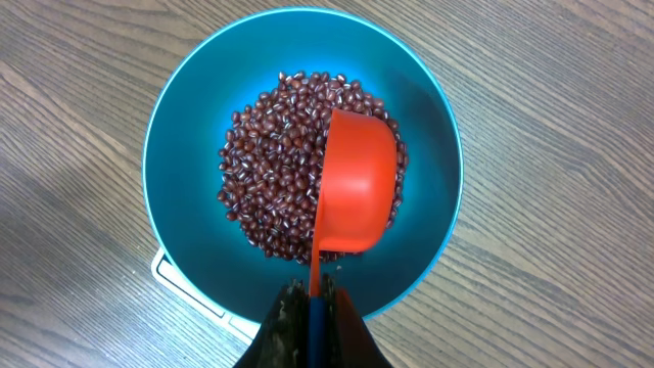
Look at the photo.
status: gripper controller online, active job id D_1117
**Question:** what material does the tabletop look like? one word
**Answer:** wood

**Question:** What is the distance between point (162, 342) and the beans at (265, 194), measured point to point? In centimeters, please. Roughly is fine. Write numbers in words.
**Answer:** eighteen centimetres

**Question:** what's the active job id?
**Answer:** the active job id is D_1117.

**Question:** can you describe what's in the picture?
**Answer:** a red scoop is over a blue bowl of small dark brown beans, with the bowl sitting on a wood-grain surface.

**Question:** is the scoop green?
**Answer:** no, it's red

